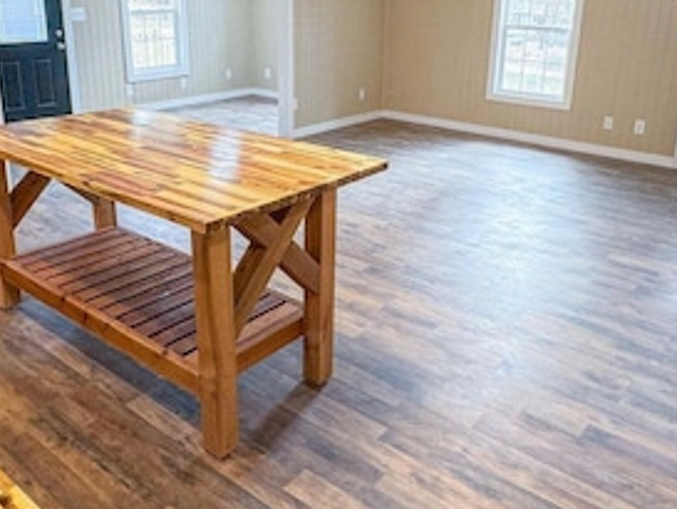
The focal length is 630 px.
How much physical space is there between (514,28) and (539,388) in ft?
15.7

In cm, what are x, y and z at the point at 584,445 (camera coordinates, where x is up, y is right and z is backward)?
(-67, 89, -242)

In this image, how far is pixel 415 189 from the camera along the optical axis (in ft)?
16.8

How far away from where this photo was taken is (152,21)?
23.2 feet

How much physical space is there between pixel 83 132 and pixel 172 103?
4864mm

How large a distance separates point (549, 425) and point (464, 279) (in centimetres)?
123

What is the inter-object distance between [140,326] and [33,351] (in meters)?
0.70

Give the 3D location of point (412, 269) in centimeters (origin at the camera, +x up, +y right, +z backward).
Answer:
(-5, 43, -375)

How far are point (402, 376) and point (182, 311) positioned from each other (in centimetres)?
97

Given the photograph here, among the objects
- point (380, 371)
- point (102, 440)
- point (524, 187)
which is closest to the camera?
point (102, 440)

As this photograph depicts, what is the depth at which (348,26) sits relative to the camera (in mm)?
6720

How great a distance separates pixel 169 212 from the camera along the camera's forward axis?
1947 mm

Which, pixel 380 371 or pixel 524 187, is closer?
pixel 380 371

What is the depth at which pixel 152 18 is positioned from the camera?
23.2 feet

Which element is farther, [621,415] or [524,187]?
[524,187]

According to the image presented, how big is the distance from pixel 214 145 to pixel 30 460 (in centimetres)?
135

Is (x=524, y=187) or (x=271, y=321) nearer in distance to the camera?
(x=271, y=321)

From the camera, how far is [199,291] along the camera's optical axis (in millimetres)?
2107

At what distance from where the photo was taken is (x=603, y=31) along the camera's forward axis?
5812mm

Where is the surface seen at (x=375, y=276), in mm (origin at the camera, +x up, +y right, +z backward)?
(-94, 211, -3661)

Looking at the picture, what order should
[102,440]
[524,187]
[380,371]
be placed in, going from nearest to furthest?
[102,440] → [380,371] → [524,187]

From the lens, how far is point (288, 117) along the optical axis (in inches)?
251

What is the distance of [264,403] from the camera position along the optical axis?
261cm
